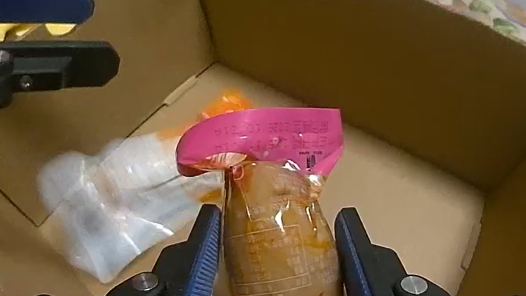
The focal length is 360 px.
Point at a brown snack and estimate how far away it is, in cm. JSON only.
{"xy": [279, 244], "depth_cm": 9.8}
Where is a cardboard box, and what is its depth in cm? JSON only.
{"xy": [466, 159], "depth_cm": 23.3}
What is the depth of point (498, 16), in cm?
89.9
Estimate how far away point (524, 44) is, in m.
0.162
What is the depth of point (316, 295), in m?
0.093
